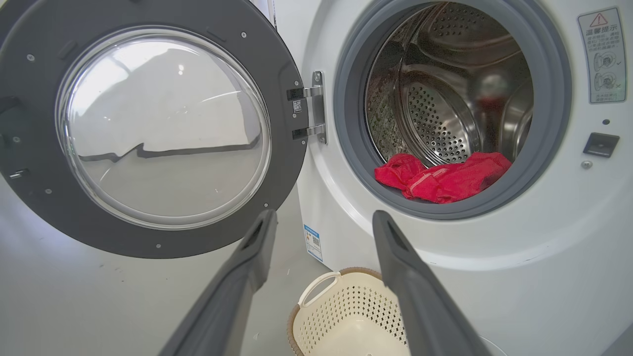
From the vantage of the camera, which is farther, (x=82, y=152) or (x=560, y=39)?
(x=82, y=152)

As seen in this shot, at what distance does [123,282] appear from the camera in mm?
755

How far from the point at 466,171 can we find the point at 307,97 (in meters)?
0.312

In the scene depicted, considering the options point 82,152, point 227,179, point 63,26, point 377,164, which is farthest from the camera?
point 377,164

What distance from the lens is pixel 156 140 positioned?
13.89 inches

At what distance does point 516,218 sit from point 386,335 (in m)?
0.382

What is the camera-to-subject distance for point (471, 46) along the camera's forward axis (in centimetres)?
54.7

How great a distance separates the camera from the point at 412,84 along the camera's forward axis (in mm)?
697

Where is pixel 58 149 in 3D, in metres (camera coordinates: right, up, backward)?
(-0.327, 0.060, -0.296)

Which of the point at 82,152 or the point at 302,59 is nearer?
the point at 82,152

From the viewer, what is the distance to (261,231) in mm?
92

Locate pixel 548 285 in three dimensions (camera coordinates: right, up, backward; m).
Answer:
(0.289, -0.110, -0.288)

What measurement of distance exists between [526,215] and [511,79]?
0.397m

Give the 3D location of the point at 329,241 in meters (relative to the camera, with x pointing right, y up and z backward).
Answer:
(0.035, -0.114, -0.629)

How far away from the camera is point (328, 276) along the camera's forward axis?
1.664 ft

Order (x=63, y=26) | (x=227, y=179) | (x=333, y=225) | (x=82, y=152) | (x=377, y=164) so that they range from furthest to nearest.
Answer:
(x=333, y=225) > (x=377, y=164) > (x=227, y=179) > (x=82, y=152) > (x=63, y=26)

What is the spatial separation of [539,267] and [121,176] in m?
0.573

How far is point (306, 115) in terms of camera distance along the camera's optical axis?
47.0 cm

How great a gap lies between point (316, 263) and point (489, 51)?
0.699 m

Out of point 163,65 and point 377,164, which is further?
point 377,164

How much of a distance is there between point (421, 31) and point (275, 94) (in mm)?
461

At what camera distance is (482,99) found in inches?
22.71

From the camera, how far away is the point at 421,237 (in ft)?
1.412
